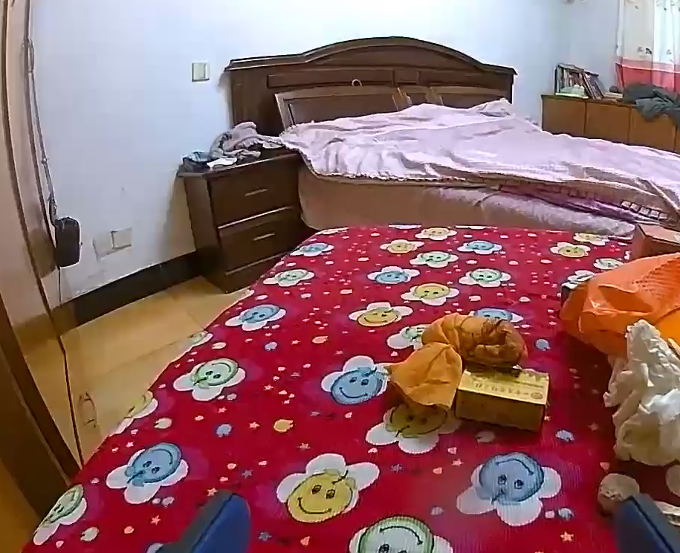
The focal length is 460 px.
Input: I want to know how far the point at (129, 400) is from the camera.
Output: Approx. 124.1 cm.
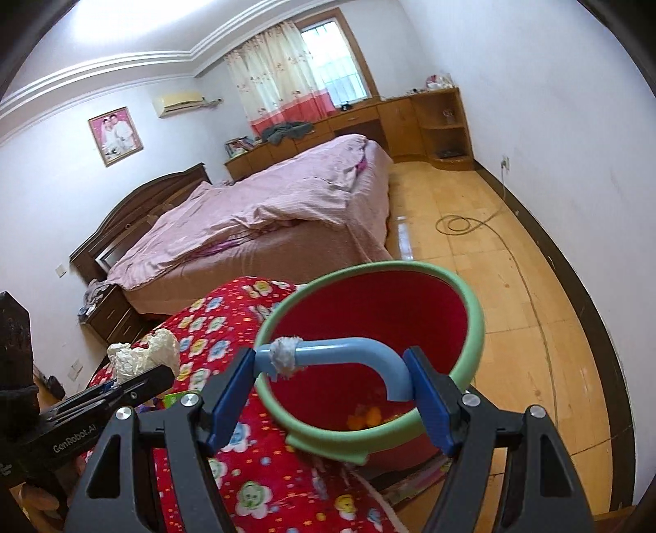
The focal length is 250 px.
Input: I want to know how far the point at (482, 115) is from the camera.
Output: Approx. 121.2 cm.
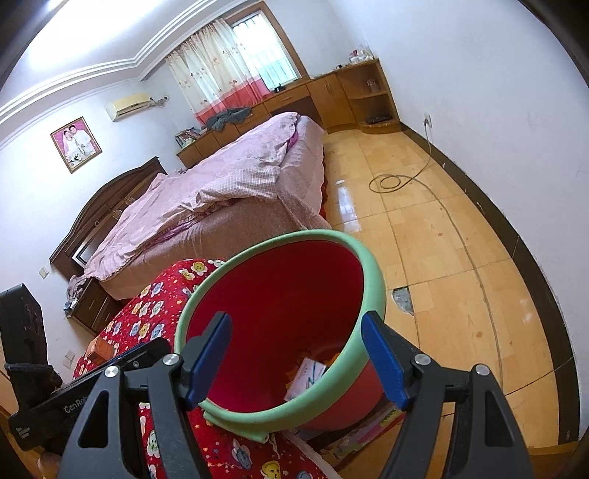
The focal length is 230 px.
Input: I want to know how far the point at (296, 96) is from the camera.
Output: Approx. 238.0 cm.
